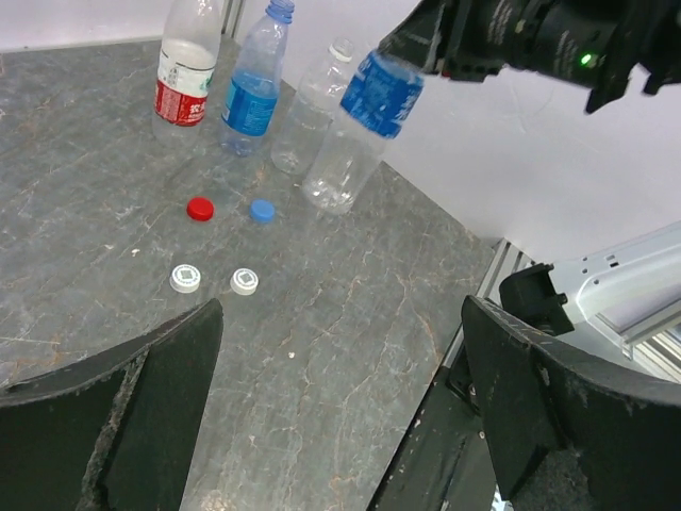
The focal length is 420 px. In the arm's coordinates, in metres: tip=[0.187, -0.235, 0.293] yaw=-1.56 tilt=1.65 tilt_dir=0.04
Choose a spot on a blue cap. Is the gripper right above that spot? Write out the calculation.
Blue cap: at (263, 210)
Spot straight below the gripper: (198, 505)
Error right in the picture ≈ -0.001 m
Error up in the picture ≈ 0.350 m
Picture right, in the arm's axes = (cos(yaw), sin(yaw)) = (cos(-1.56), sin(-1.56)) = (0.011, -1.000)
Picture up, in the arm's axes = (-sin(yaw), cos(yaw)) = (1.000, 0.011)
Move = error right · picture right + error up · picture up = -0.001 · (0.011, -1.000) + 0.350 · (1.000, 0.011) = (0.350, 0.005) m
Target = tip + move = (0.187, -0.235) + (0.350, 0.005) = (0.537, -0.230) m
Length of the move = √(0.350² + 0.005²) = 0.350 m
Lined up (within 0.02 m)? 0.350 ≥ 0.02, so no
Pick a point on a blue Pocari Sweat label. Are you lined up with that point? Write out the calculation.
Blue Pocari Sweat label: at (384, 91)
Spot straight below the gripper: (198, 505)
Error right in the picture ≈ 0.058 m
Error up in the picture ≈ 0.305 m
Picture right, in the arm's axes = (cos(yaw), sin(yaw)) = (cos(-1.56), sin(-1.56)) = (0.011, -1.000)
Picture up, in the arm's axes = (-sin(yaw), cos(yaw)) = (1.000, 0.011)
Move = error right · picture right + error up · picture up = 0.058 · (0.011, -1.000) + 0.305 · (1.000, 0.011) = (0.306, -0.055) m
Target = tip + move = (0.187, -0.235) + (0.306, -0.055) = (0.493, -0.290) m
Length of the move = √(0.306² + (-0.055)²) = 0.311 m
Lined up (within 0.02 m)? 0.311 ≥ 0.02, so no
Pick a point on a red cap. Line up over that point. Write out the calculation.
Red cap: at (199, 208)
Spot straight below the gripper: (198, 505)
Error right in the picture ≈ -0.079 m
Error up in the picture ≈ 0.315 m
Picture right, in the arm's axes = (cos(yaw), sin(yaw)) = (cos(-1.56), sin(-1.56)) = (0.011, -1.000)
Picture up, in the arm's axes = (-sin(yaw), cos(yaw)) = (1.000, 0.011)
Move = error right · picture right + error up · picture up = -0.079 · (0.011, -1.000) + 0.315 · (1.000, 0.011) = (0.314, 0.082) m
Target = tip + move = (0.187, -0.235) + (0.314, 0.082) = (0.501, -0.153) m
Length of the move = √(0.314² + 0.082²) = 0.325 m
Lined up before moving (within 0.02 m)? 0.325 ≥ 0.02, so no
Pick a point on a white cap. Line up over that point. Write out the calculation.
White cap: at (185, 277)
Spot straight below the gripper: (198, 505)
Error right in the picture ≈ -0.067 m
Error up in the picture ≈ 0.208 m
Picture right, in the arm's axes = (cos(yaw), sin(yaw)) = (cos(-1.56), sin(-1.56)) = (0.011, -1.000)
Picture up, in the arm's axes = (-sin(yaw), cos(yaw)) = (1.000, 0.011)
Move = error right · picture right + error up · picture up = -0.067 · (0.011, -1.000) + 0.208 · (1.000, 0.011) = (0.207, 0.069) m
Target = tip + move = (0.187, -0.235) + (0.207, 0.069) = (0.394, -0.166) m
Length of the move = √(0.207² + 0.069²) = 0.218 m
Lined up before moving (within 0.02 m)? 0.218 ≥ 0.02, so no
